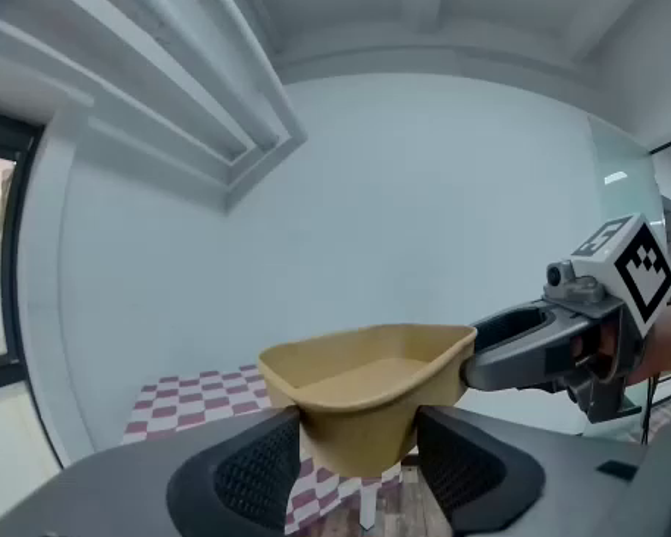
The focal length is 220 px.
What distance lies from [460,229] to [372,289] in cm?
53.1

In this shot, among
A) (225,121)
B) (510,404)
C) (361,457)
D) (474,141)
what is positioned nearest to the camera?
(361,457)

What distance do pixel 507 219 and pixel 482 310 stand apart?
0.478m

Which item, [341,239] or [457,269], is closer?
[457,269]

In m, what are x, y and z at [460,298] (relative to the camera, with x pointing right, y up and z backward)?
(0.603, -0.135, -0.964)

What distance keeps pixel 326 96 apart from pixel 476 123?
35.81 inches

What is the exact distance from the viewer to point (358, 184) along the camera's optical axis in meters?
1.156

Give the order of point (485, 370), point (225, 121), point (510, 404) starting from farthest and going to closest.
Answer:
point (225, 121) → point (510, 404) → point (485, 370)

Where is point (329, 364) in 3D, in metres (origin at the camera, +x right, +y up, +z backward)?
(-0.005, -0.068, -0.147)

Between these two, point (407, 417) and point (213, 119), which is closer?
point (407, 417)

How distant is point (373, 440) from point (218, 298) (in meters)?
1.422

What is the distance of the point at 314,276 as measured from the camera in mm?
1206

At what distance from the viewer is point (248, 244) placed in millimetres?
1331

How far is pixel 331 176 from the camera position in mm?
1210

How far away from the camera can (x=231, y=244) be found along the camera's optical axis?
4.475 feet

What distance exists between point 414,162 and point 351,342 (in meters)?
1.162

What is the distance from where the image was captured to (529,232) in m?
0.875

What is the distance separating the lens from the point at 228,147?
1.346 m

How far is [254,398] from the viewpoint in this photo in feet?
2.234

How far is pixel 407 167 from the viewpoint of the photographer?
3.538ft

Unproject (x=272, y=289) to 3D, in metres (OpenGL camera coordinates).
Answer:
(-0.368, -0.119, -1.274)

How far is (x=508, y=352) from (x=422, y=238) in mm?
994

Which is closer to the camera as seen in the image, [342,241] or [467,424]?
[467,424]
